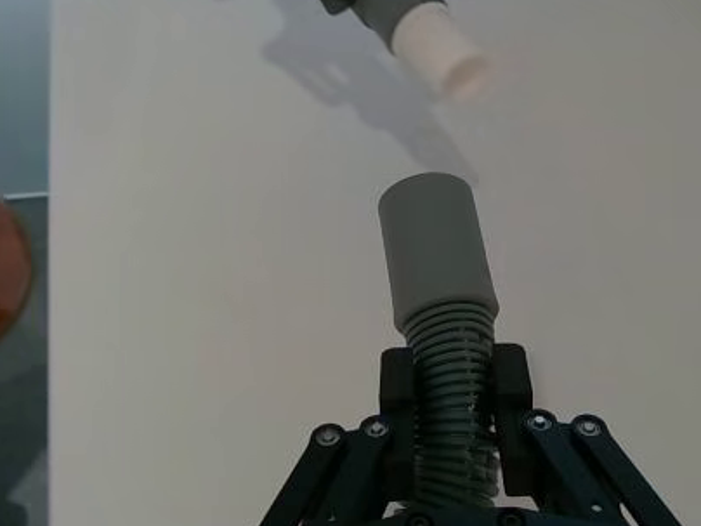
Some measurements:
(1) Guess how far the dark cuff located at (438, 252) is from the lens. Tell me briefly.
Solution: The dark cuff located at (438, 252) is at a depth of 17.1 cm.
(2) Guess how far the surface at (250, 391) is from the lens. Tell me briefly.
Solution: The surface at (250, 391) is at a depth of 29.2 cm.
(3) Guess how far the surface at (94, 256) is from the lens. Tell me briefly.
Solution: The surface at (94, 256) is at a depth of 32.6 cm.
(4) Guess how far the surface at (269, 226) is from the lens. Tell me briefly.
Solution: The surface at (269, 226) is at a depth of 33.7 cm.
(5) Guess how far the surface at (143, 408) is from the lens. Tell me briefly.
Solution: The surface at (143, 408) is at a depth of 28.7 cm.
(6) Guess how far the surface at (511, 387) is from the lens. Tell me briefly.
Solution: The surface at (511, 387) is at a depth of 15.3 cm.
